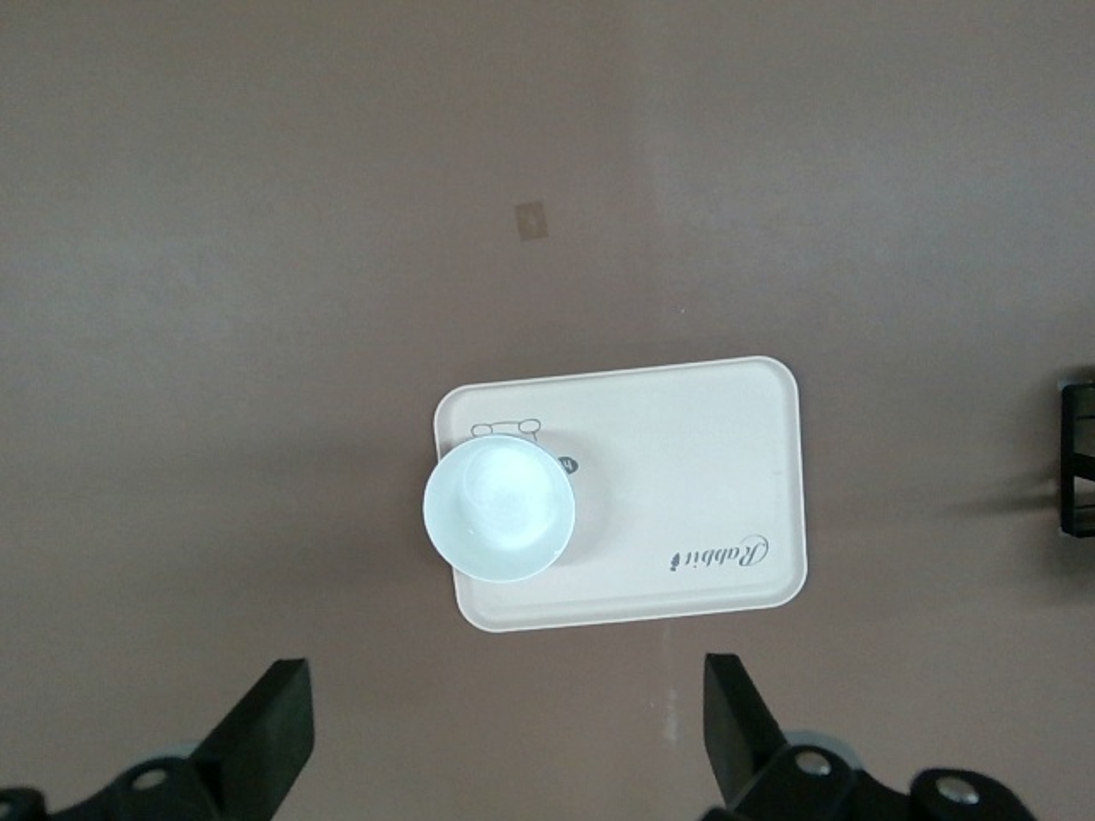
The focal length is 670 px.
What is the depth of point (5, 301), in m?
0.56
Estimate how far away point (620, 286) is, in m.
0.55
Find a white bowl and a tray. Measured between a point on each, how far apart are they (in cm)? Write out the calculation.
White bowl: pixel (500, 496), depth ≈ 56.1 cm
Tray: pixel (681, 454), depth ≈ 56.6 cm
Difference across the image ≈ 15.8 cm
Depth difference = 56.6 - 56.1 = 0.5 cm
Distance = √(difference across the image² + depth difference²) = √(15.8² + 0.5²) = 15.8 cm
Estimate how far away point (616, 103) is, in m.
0.53
